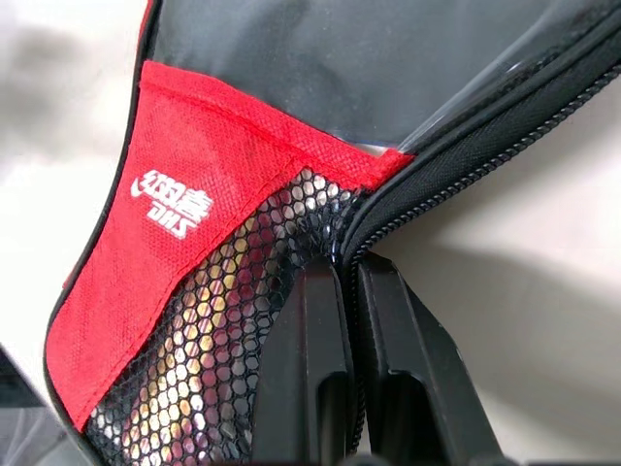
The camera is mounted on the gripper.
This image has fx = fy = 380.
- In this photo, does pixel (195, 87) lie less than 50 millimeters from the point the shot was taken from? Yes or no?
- no
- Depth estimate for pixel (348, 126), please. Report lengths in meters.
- approx. 0.106 meters
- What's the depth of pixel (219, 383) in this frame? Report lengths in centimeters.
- approx. 9.8 centimeters
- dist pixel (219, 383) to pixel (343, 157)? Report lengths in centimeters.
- approx. 6.5 centimeters
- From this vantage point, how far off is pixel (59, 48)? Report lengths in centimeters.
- approx. 24.0 centimeters
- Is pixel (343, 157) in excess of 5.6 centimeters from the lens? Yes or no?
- yes
